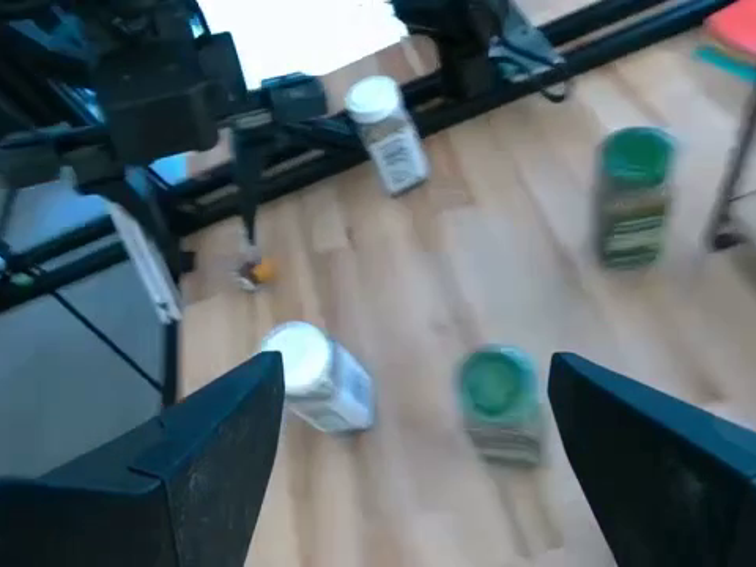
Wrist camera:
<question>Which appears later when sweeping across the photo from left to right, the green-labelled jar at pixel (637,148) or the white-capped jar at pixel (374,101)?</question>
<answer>The green-labelled jar.</answer>
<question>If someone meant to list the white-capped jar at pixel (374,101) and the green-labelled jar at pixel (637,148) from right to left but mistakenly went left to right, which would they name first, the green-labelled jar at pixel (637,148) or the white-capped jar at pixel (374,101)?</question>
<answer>The white-capped jar.</answer>
